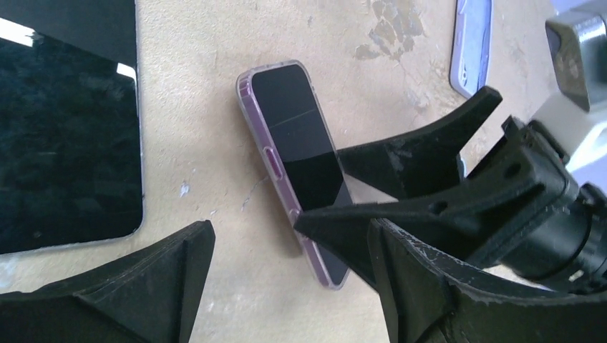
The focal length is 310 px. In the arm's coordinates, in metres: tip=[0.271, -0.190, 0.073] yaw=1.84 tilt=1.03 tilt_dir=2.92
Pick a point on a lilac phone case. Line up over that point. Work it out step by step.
Lilac phone case: at (249, 106)
Where the gripper would land: (233, 214)
Error right in the image ≈ -0.005 m (measured parallel to the ground, though from here the point appears right of the landing spot)
Error up in the image ≈ 0.064 m
Image right, in the arm's axes = (cos(yaw), sin(yaw)) = (cos(1.84), sin(1.84)) = (-0.266, 0.964)
Image up, in the arm's axes = (-sin(yaw), cos(yaw)) = (-0.964, -0.266)
Move = error right × image right + error up × image up = -0.005 × (-0.266, 0.964) + 0.064 × (-0.964, -0.266) = (-0.060, -0.022) m
Target = tip + move = (0.271, -0.190) + (-0.060, -0.022) = (0.211, -0.212) m
Length of the move = √((-0.060)² + (-0.022)²) = 0.064 m
Lined up already (within 0.02 m)? 0.064 ≥ 0.02, so no
